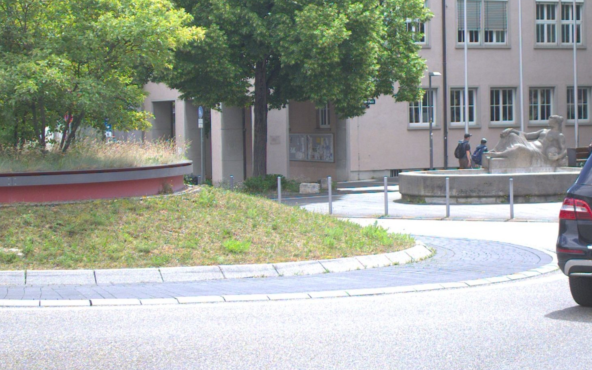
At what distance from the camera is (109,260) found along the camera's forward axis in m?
16.5

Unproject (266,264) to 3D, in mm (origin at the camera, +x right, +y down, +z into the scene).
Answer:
(-369, 979, 17141)

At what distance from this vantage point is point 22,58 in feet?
61.0

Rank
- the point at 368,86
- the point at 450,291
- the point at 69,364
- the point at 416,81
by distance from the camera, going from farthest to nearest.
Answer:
the point at 416,81, the point at 368,86, the point at 450,291, the point at 69,364

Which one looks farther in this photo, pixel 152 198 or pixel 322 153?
pixel 322 153

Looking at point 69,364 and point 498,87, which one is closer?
point 69,364

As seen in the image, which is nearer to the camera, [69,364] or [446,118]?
[69,364]

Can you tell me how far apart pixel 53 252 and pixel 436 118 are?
40.1m

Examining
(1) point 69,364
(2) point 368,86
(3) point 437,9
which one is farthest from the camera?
(3) point 437,9

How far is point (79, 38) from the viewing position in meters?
18.8

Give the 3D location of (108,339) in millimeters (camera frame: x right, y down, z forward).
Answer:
(-1523, 1250, 11251)

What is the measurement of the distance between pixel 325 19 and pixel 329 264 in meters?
24.0

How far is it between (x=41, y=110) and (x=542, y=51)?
4073 cm

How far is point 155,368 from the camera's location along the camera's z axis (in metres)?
9.66

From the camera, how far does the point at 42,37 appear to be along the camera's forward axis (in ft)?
62.0

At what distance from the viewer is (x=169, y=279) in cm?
1607

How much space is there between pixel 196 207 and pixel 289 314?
5.97 m

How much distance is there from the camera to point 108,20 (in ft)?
62.8

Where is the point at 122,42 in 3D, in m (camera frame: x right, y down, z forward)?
(-2.31, -1.88, 18.32)

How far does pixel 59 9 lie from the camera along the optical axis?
1870 centimetres

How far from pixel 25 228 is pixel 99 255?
115cm

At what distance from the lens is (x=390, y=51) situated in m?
47.1

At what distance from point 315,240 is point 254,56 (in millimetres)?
25292
